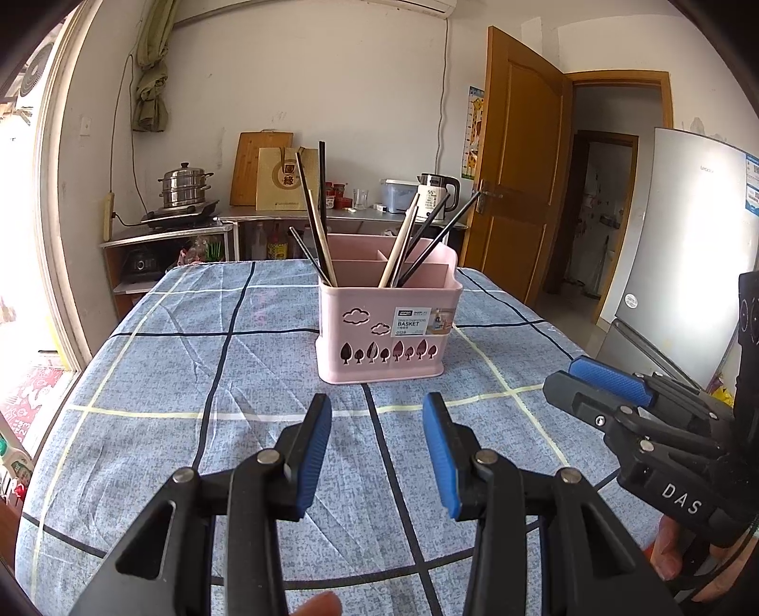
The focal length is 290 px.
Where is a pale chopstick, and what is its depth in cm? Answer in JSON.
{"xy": [388, 268], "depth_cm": 26.9}
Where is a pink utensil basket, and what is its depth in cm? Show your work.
Location: (375, 334)
Edges: (320, 307), (454, 315)
Span in the image = √((454 − 320)² + (315 − 307)²) = 134 px
Physical span ≈ 13.8 cm
Distance = focal length × physical span ÷ span in the image = 290 × 13.8 ÷ 134 = 29.9 cm
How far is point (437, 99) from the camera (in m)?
1.369
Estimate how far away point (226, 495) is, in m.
0.064
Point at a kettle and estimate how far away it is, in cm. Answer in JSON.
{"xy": [433, 185], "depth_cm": 123.9}
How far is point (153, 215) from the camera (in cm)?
97.0
